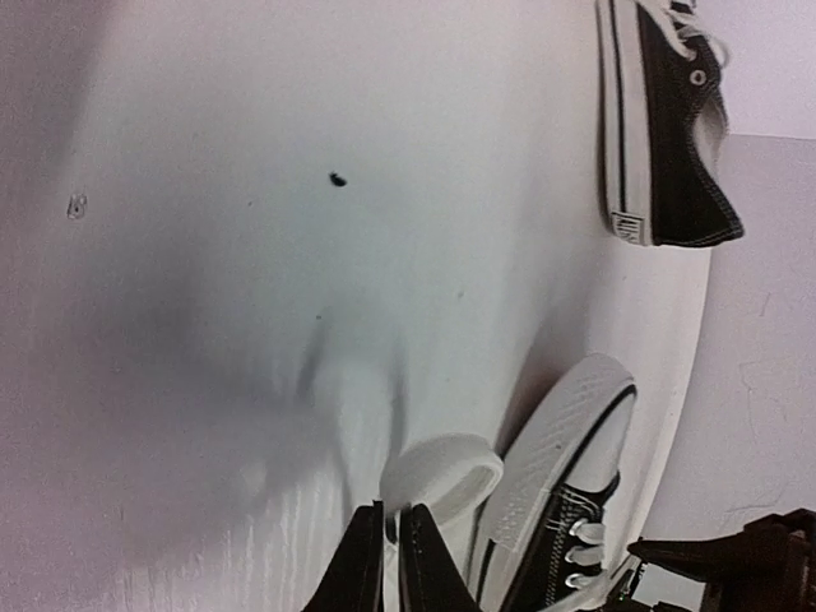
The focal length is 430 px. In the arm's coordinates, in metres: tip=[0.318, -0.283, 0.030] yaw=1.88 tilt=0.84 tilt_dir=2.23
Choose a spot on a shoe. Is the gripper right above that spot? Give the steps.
Shoe: pixel (664, 109)
Where the gripper would land: (330, 475)
Error right in the image ~ 0.179 m
Error up in the image ~ 0.130 m
Image right, in the arm's axes = (cos(yaw), sin(yaw)) = (cos(1.88), sin(1.88)) = (-0.304, 0.953)
Image up, in the arm's axes = (-sin(yaw), cos(yaw)) = (-0.953, -0.304)
Move = error right * image right + error up * image up = 0.179 * (-0.304, 0.953) + 0.130 * (-0.953, -0.304) = (-0.178, 0.131) m
Target = tip + move = (0.318, -0.283) + (-0.178, 0.131) = (0.140, -0.152) m
Length of the move = sqrt((-0.178)**2 + 0.131**2) = 0.221 m
Lined up (within 0.02 m)? 0.221 >= 0.02, so no
